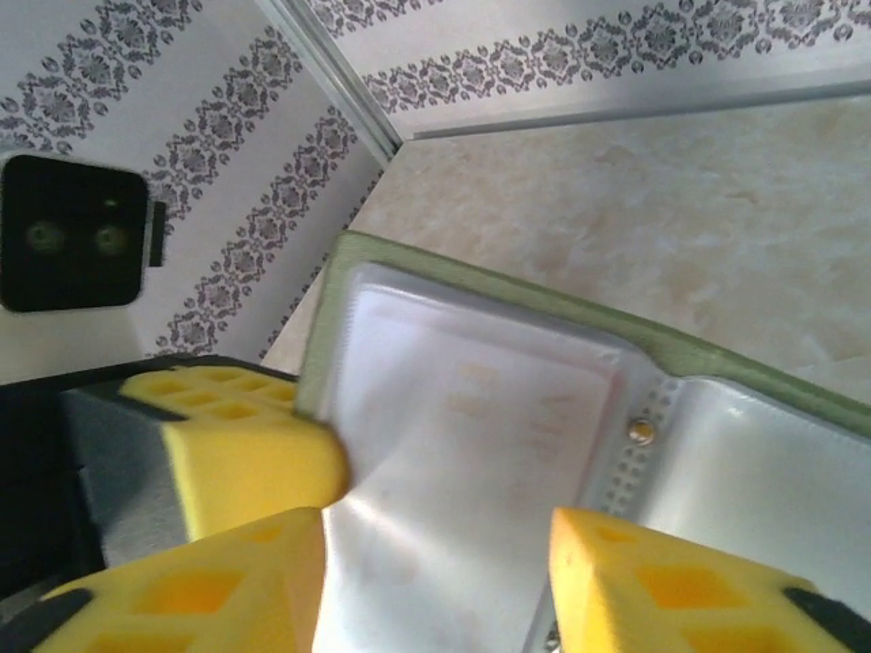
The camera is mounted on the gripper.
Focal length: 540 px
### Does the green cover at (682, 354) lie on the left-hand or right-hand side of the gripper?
right

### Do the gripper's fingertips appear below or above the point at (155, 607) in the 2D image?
above

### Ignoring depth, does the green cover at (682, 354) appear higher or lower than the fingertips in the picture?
higher

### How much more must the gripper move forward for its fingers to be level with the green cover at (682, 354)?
around 2.5 cm

